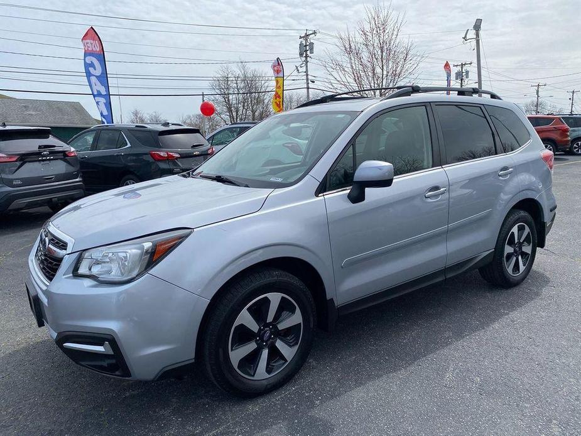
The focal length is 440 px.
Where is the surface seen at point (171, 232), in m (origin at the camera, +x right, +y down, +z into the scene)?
(-0.61, 0.07, 2.26)

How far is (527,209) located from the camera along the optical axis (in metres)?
4.14

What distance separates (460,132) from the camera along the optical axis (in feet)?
11.9

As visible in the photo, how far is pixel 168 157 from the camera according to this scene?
820 cm

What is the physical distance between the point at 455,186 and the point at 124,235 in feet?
7.90

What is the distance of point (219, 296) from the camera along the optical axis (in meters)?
2.34

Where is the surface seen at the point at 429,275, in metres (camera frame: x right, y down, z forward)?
(1.06, 0.44, 3.34)

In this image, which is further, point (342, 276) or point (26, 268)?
point (26, 268)

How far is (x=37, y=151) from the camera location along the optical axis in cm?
708

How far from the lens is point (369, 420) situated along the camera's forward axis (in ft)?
7.77

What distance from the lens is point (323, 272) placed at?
8.89ft

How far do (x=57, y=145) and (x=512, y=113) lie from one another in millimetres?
6903

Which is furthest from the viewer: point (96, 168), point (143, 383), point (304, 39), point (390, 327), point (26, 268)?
point (304, 39)

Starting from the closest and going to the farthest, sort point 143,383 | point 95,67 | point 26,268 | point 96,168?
point 143,383, point 26,268, point 96,168, point 95,67

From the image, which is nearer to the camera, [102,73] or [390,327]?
[390,327]

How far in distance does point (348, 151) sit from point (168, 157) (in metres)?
5.94

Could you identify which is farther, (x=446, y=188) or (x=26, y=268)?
(x=26, y=268)

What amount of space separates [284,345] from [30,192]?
5976 mm

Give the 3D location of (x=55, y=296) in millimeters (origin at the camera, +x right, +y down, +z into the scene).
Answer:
(-1209, 402, 2268)

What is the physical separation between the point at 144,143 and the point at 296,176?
6.36 meters

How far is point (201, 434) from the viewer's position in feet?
7.55

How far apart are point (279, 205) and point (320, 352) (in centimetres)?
117

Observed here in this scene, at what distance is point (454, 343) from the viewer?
3141mm
